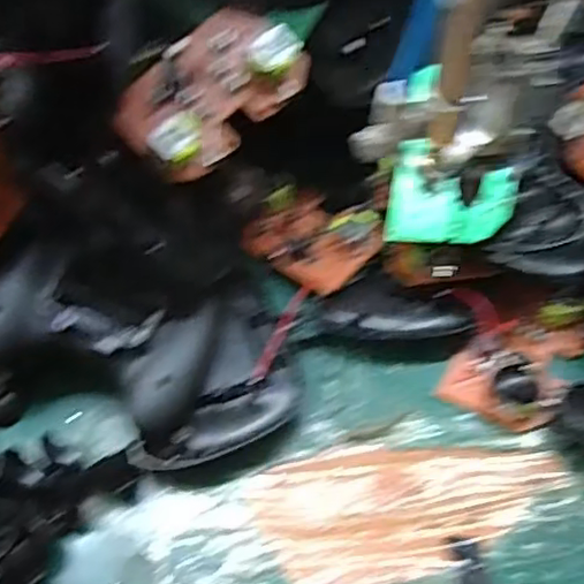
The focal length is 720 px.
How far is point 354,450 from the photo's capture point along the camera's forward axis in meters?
0.360

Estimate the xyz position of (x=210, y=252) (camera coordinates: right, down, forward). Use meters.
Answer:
(-0.046, -0.018, 0.399)

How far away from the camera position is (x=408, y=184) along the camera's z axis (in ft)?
1.278

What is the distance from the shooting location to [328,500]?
0.342 m

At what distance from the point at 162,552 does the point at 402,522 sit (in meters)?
0.116

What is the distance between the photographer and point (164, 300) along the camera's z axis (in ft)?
1.203

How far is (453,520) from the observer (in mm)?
337

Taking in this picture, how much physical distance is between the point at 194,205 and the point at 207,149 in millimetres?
51

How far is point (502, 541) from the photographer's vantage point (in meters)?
0.329

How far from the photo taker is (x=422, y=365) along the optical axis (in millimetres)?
389

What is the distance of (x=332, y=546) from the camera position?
325mm

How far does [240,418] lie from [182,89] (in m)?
0.167

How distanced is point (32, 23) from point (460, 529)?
29.4cm

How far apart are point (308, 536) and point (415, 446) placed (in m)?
0.075

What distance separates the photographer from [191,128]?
1.195 feet

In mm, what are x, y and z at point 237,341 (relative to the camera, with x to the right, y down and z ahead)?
(-30, 29, 390)

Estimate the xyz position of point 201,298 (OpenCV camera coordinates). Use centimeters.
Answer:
(-4.9, 0.6, 37.9)
